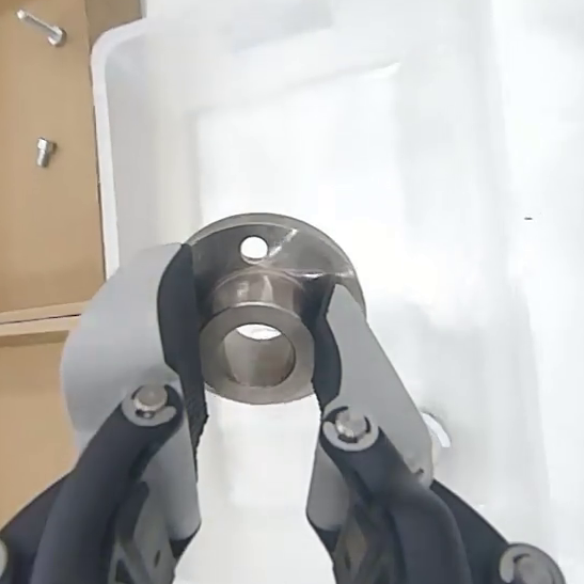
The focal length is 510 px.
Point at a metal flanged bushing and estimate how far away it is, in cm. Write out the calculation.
Location: (264, 271)
Edge pixels: (270, 215), (289, 400)
Size in pixels = √((289 - 270)² + (400 - 215)²) = 186 px
Physical size ≈ 4.8 cm
Depth = focal length · physical size / size in pixels = 510 · 4.8 / 186 = 13.2 cm
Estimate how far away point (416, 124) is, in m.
0.31
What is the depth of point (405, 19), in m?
0.28
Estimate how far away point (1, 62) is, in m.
0.43
